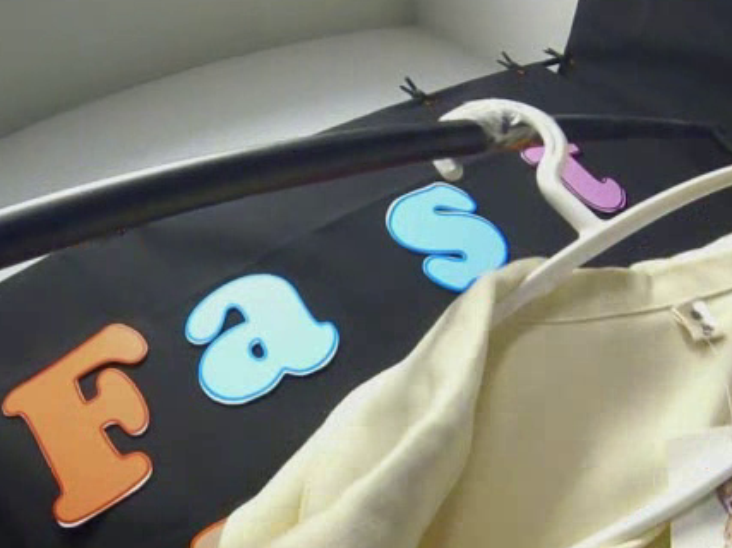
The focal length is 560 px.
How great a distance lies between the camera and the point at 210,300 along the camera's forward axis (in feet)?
3.00

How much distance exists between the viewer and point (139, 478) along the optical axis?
69.9cm

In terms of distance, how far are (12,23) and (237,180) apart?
6.533 feet

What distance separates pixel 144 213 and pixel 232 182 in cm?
3.3

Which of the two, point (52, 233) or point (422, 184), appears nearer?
point (52, 233)

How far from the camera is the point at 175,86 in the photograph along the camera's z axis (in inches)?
77.02

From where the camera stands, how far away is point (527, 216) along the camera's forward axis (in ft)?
3.25

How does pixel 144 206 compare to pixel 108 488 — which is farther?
pixel 108 488

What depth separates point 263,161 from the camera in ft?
0.62

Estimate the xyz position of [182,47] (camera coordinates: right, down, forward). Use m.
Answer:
(-0.637, -1.080, 1.991)

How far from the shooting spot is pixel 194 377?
0.82 m

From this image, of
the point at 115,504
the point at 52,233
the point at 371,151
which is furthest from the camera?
the point at 115,504

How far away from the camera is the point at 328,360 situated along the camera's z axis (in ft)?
2.74

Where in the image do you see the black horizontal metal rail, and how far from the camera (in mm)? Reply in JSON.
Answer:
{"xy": [24, 235], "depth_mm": 142}

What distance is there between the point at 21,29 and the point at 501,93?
1.60 meters

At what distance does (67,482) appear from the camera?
68.5cm

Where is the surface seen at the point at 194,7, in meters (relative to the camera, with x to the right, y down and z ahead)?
(-0.546, -1.237, 1.896)

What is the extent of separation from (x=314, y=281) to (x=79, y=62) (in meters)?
1.57
